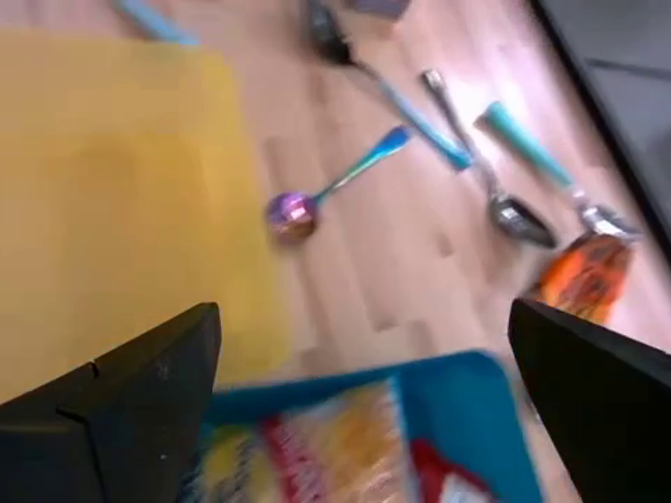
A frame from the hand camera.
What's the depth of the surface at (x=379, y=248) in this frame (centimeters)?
33.8 cm

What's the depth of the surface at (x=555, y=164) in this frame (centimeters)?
44.1 cm

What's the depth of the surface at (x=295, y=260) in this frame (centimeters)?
30.6 cm

